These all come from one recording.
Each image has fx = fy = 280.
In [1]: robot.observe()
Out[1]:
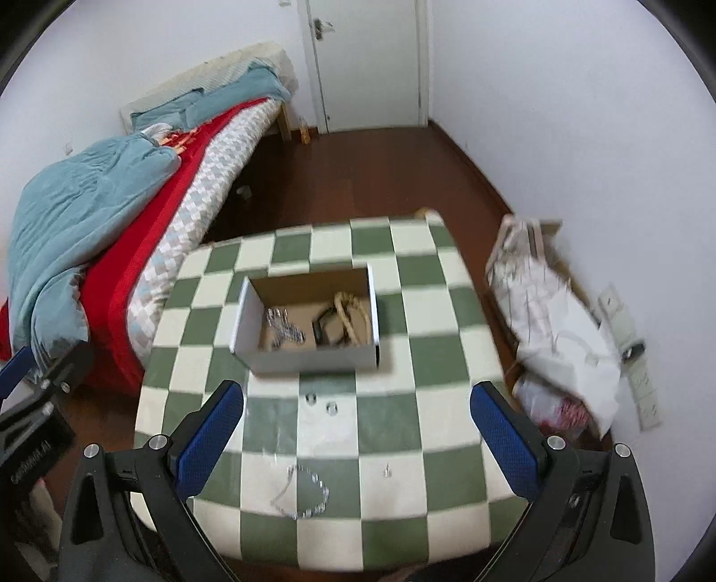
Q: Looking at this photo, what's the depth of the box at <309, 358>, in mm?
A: 323 millimetres.
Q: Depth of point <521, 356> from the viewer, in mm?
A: 621 millimetres.
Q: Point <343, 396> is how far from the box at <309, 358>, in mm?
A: 68 millimetres.
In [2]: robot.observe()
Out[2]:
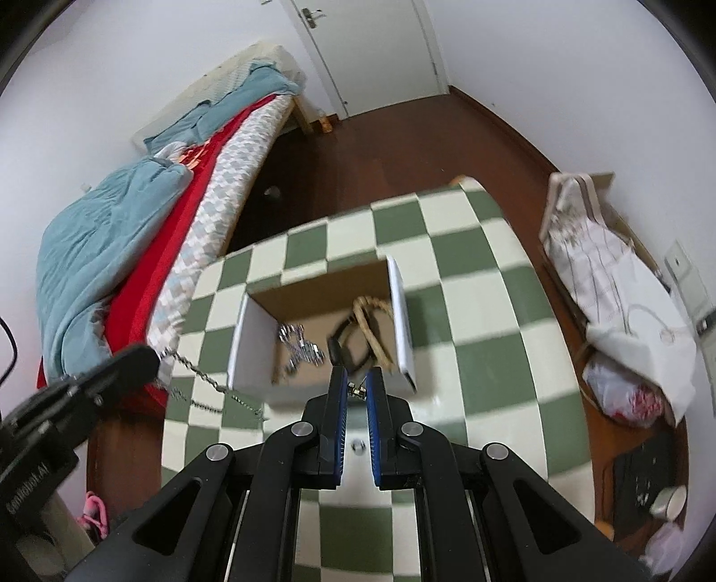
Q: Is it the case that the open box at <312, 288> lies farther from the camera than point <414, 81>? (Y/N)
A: N.
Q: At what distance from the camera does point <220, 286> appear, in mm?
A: 467 millimetres.
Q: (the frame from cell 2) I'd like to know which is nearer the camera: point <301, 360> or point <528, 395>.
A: Point <528, 395>.
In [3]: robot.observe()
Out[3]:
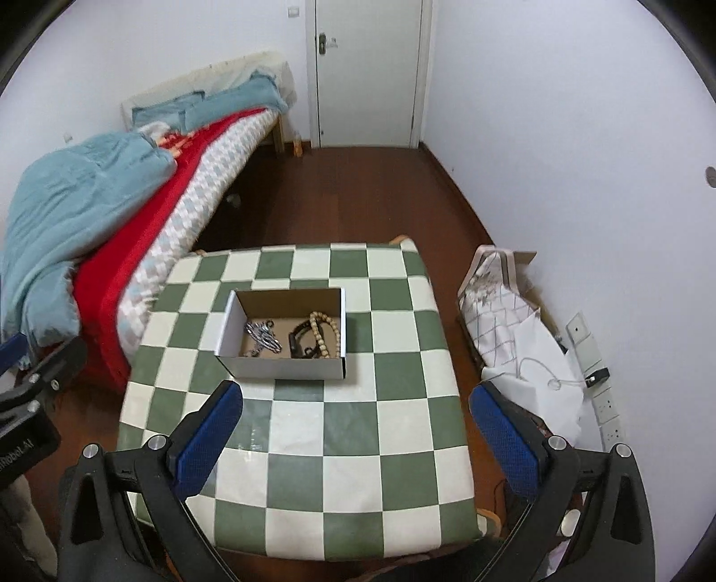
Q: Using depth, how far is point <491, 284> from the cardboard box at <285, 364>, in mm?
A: 731 millimetres.
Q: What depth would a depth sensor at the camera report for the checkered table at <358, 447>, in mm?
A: 338 millimetres.
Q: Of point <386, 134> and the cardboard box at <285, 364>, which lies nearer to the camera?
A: The cardboard box at <285, 364>.
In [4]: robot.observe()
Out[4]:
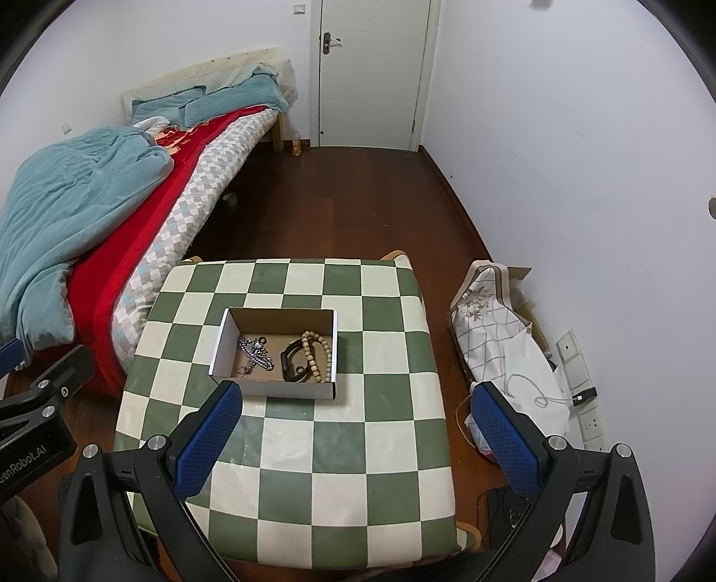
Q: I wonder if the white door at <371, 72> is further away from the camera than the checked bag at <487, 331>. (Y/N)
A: Y.
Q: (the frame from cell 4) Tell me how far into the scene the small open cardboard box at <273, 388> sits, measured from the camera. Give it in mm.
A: 367 millimetres.
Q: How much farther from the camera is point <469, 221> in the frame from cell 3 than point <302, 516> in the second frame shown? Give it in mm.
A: 1190 millimetres.
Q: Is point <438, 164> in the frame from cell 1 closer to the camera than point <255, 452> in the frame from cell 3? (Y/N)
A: N.
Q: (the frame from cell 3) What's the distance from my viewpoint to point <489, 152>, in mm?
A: 1090 millimetres.
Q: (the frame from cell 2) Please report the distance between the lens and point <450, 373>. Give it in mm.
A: 260 millimetres.
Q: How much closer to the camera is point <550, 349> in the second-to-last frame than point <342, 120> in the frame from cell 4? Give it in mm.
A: 1229 millimetres.
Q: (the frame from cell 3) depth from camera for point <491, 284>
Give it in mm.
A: 829 millimetres.
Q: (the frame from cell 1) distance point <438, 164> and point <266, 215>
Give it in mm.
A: 1107 millimetres.
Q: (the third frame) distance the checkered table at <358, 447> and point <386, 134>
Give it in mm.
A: 2388 millimetres.
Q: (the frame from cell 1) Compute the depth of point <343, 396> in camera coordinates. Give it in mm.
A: 339 millimetres.
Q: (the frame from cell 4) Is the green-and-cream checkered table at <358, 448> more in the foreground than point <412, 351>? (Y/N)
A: Y.
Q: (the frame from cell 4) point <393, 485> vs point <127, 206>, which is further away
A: Point <127, 206>.
